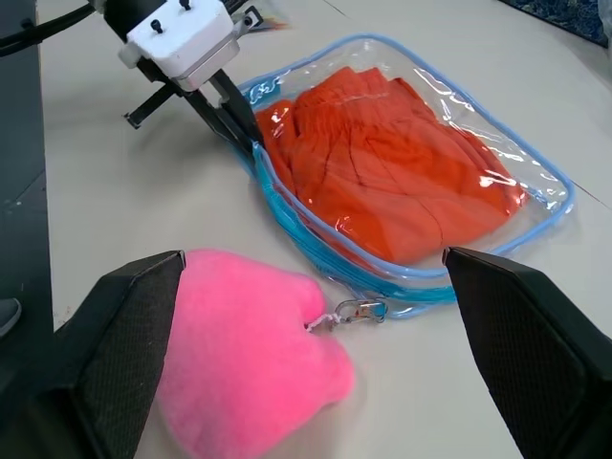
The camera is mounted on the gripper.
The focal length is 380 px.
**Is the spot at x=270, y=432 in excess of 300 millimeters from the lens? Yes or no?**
No

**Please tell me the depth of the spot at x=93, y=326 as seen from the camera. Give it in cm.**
6.2 centimeters

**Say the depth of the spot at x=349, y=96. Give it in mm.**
318 millimeters

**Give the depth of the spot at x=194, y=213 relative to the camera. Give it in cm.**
26.8 centimeters

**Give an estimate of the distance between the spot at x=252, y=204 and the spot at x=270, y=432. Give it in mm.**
162 millimeters

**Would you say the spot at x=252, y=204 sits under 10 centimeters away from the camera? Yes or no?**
No

